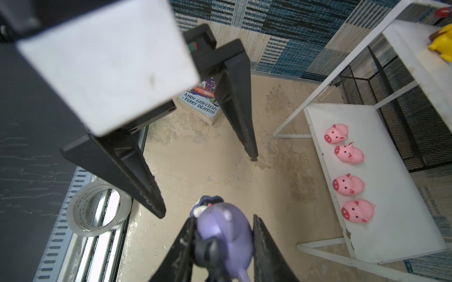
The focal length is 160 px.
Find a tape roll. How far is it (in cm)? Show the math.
Position in the image: (79, 223)
Opposite edges: (72, 197), (120, 223)
Span in pixels = sqrt((120 - 72)^2 + (223 - 197)^2) = 55 px
Actual span ≈ 10.1 cm
Distance from the camera = focal length * actual span / span in pixels = 160 * 10.1 / 55 = 29.4 cm
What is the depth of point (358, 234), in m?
0.265
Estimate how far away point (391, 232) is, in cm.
27.6
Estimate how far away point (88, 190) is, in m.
0.324
